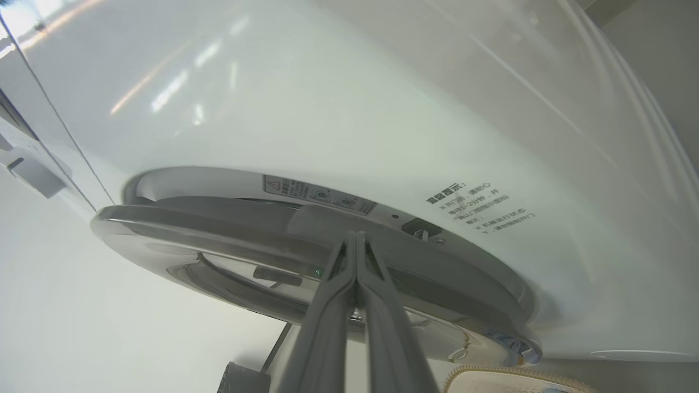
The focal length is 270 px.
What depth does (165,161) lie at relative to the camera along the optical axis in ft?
0.490

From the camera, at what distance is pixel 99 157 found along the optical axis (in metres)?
0.177

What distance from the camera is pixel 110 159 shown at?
173mm
